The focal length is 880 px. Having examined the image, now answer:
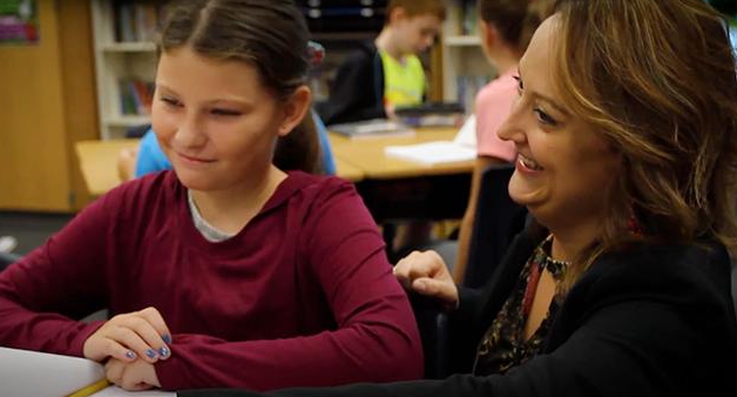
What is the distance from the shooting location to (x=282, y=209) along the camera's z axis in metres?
1.27

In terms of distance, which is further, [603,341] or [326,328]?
[326,328]

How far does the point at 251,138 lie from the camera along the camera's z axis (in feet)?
4.02

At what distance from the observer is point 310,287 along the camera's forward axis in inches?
48.8

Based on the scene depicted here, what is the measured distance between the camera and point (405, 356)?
44.3 inches

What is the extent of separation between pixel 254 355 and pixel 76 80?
5103 millimetres

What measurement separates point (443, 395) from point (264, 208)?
577mm

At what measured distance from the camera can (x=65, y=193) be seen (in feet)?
19.2

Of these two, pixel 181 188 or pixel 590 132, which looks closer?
pixel 590 132

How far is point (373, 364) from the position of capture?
1.09m

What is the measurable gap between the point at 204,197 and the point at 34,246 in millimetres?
4314

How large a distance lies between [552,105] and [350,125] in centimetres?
299

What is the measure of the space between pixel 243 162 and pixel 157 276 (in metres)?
0.21

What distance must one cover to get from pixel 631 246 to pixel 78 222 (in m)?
0.81

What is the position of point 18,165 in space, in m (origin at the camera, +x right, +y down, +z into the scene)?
(-2.34, -0.22, 5.85)

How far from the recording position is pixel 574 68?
0.88 metres

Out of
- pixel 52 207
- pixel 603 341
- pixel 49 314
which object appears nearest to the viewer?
pixel 603 341

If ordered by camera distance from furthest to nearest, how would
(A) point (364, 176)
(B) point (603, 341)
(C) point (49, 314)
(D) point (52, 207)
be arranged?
1. (D) point (52, 207)
2. (A) point (364, 176)
3. (C) point (49, 314)
4. (B) point (603, 341)

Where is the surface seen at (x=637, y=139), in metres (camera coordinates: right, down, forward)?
(0.26, -0.06, 0.86)

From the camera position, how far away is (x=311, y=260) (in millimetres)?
1227

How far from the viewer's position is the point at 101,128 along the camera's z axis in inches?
230

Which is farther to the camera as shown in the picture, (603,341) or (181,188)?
(181,188)

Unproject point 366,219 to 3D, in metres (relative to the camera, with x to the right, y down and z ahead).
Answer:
(0.00, 0.03, 1.25)
